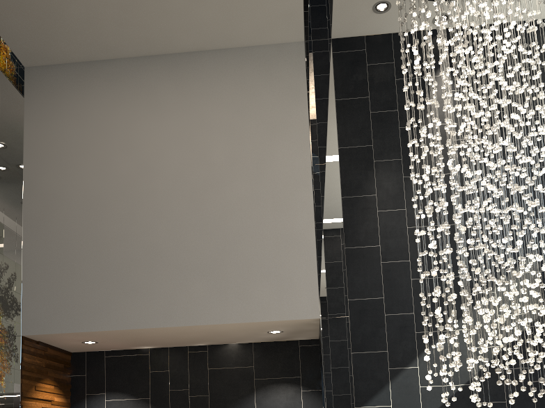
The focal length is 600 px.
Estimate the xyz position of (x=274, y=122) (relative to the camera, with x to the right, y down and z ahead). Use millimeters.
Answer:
(22, -852, 6983)

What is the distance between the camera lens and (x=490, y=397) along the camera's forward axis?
5715 mm

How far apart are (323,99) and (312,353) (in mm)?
2919

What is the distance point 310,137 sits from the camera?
6.88 m

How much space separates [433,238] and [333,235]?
1.63 meters

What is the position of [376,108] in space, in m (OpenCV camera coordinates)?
(1.13, -0.99, 6.96)

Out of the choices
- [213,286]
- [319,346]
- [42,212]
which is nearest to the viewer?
[213,286]

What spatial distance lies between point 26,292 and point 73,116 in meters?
2.08

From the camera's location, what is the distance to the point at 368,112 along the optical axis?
6942mm

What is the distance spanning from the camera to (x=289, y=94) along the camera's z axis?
7.09m

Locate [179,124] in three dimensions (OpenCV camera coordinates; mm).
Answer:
(-1025, -843, 7056)

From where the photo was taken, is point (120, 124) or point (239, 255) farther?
point (120, 124)

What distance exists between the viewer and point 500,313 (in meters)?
6.03

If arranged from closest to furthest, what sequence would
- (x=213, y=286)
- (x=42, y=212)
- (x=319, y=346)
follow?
(x=213, y=286)
(x=42, y=212)
(x=319, y=346)

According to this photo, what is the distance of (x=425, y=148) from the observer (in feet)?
18.0

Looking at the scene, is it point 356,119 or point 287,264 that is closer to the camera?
point 287,264

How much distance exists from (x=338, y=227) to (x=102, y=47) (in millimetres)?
3295

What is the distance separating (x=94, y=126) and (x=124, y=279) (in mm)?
1817

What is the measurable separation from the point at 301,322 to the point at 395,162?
197 centimetres

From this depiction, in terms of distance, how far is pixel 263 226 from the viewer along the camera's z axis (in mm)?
6550

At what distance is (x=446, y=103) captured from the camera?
5.29 meters

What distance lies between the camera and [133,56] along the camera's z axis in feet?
24.3
